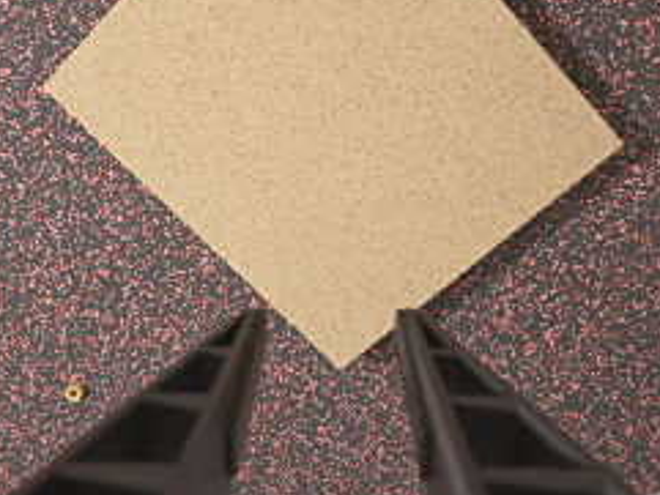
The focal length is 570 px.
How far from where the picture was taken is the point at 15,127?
320 millimetres

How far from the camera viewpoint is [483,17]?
26.7 cm

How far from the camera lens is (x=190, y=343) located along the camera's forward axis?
0.372 metres

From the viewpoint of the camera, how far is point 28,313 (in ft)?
1.204

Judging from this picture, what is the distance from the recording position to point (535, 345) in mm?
365

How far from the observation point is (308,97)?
285 millimetres

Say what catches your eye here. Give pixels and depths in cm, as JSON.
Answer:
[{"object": "box", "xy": [330, 88], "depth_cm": 28.3}]
